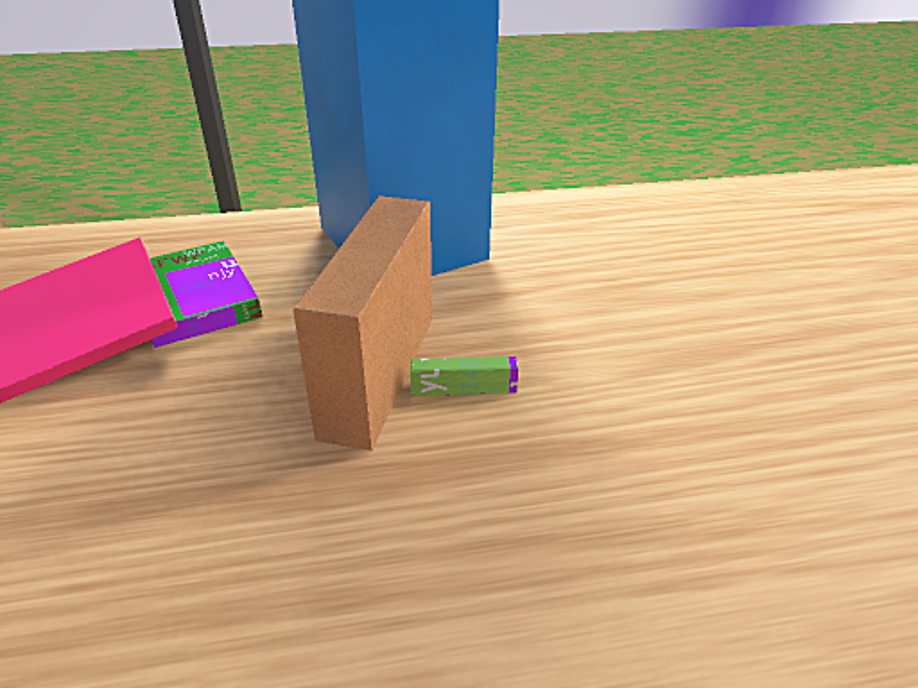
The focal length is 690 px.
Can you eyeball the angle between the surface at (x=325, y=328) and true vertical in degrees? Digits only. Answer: 0
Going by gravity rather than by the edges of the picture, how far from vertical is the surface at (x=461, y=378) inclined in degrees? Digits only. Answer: 1
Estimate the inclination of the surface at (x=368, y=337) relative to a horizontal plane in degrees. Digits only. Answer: 89
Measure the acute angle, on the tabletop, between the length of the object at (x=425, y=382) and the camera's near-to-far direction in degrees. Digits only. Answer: 87
